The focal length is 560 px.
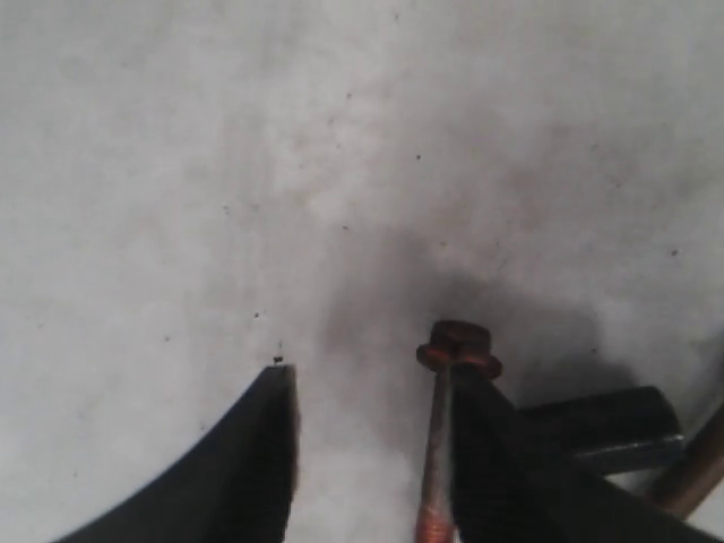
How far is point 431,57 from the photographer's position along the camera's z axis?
180 mm

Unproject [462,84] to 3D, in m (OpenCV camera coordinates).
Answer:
(0.032, -0.052, 0.179)

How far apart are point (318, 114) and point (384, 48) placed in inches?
1.19

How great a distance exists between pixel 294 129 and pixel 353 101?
21 mm

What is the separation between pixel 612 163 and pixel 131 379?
0.163 m

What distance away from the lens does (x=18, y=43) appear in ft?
0.585

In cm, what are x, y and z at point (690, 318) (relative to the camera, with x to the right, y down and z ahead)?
(10.1, 2.2, 17.4)

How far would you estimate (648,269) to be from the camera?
17.5 centimetres

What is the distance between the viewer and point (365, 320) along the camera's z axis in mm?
172

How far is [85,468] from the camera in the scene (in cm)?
17.0

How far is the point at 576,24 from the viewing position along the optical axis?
182 millimetres

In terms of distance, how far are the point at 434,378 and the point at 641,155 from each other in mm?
96

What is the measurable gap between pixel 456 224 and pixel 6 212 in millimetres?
140

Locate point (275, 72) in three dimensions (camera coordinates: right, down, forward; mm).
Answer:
(-28, -56, 178)

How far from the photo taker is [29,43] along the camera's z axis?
0.585ft

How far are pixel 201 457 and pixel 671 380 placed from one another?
0.149 meters

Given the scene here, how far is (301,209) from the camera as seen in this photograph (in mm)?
175

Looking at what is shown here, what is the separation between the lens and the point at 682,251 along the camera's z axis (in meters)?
0.175
